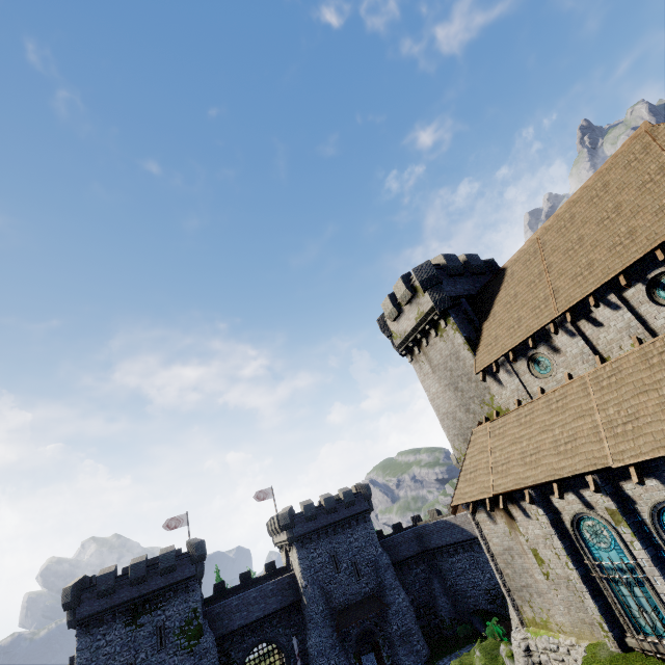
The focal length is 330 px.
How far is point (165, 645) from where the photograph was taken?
29.8 m

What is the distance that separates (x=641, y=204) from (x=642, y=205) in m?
0.12

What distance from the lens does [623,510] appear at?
11.4 m

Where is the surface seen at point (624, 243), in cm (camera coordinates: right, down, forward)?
(1159, -352, 1318)

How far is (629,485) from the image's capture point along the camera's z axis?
1131 centimetres

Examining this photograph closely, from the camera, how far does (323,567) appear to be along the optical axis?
36.6 m

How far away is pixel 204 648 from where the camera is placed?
30.5m

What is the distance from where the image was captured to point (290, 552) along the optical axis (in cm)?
3894

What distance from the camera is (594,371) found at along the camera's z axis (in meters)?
13.2

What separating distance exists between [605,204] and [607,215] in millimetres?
778

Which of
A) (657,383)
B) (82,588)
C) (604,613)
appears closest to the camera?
(657,383)

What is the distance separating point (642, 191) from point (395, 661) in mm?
44581

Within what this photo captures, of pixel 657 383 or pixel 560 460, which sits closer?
pixel 657 383

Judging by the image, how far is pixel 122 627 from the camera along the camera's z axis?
97.4 feet

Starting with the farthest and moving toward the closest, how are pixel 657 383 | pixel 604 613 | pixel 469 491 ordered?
pixel 469 491 > pixel 604 613 > pixel 657 383

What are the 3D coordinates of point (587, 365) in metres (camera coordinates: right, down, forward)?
(11.23, 1.44, 14.64)

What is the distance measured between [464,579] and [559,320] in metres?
37.2

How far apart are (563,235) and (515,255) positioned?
351 centimetres

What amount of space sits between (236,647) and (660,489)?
133 feet

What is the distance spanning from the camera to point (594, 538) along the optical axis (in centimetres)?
1256

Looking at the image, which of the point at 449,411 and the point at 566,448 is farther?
the point at 449,411

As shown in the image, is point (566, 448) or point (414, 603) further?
point (414, 603)

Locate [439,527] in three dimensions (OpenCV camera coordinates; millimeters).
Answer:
(13033, 23840, 40688)
